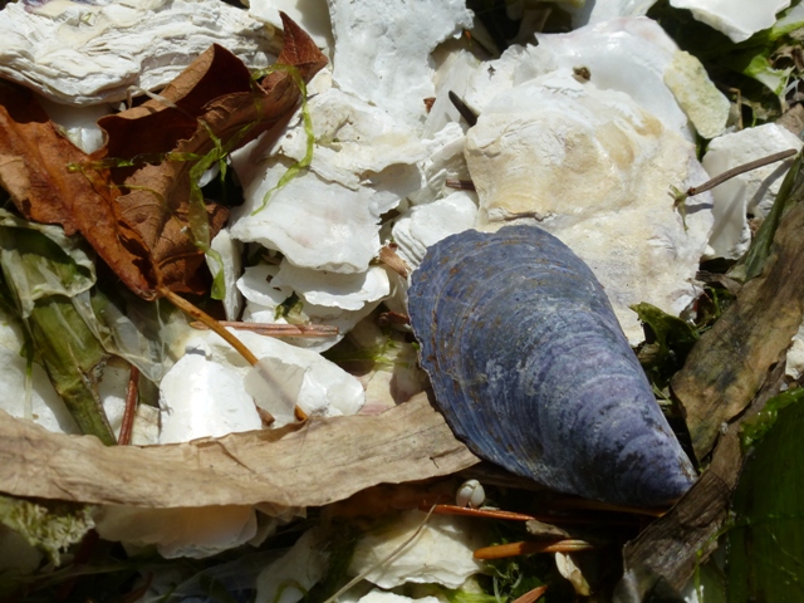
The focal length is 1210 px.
Please report the distance between the lens and the white oyster shell at x=594, y=186. (Unit: cm) -> 20.3
depth from camera for the thin brown stick at x=277, y=328
(Unit: cm) -> 19.6
How far is the shell with rough texture at x=542, y=369 from me, looking through this camera, in cm? -> 17.9
How far is the point at x=364, y=205 from me, looking through this camera, in cm? -> 20.0
